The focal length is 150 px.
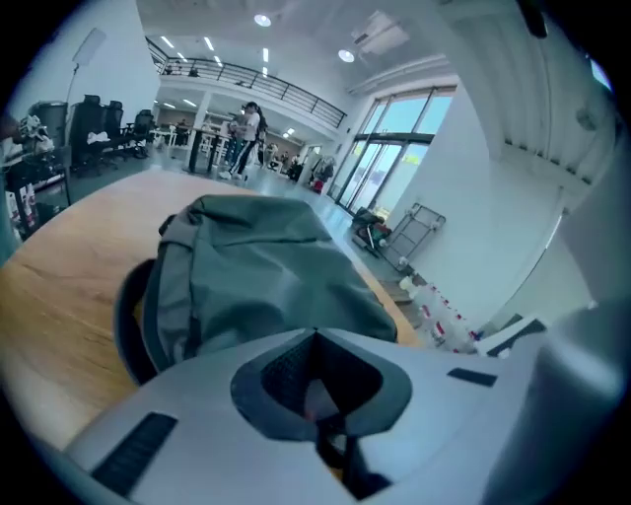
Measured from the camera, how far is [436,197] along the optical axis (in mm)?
1974

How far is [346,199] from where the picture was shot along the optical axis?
4724mm

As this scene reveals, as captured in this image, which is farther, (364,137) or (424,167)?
(364,137)

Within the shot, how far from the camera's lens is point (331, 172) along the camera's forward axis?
523.3 centimetres

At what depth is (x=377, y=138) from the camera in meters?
3.708

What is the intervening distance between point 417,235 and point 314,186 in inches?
181.12

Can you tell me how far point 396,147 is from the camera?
3.178m

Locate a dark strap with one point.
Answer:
(131, 330)

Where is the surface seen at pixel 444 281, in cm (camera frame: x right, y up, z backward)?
(186.0, -38.8, -170.9)

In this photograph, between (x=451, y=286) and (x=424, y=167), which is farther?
(x=424, y=167)

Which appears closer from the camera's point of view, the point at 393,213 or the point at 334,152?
the point at 393,213

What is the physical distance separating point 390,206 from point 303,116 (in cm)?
500.9

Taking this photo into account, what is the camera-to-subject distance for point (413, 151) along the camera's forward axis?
2749mm

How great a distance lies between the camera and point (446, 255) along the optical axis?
5.740ft

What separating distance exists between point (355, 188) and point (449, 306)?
4000mm

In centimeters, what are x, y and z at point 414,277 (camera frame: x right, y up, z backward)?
(159.1, -36.7, -207.9)

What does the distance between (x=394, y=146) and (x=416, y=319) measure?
423.2 centimetres

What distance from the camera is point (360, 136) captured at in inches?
174.82
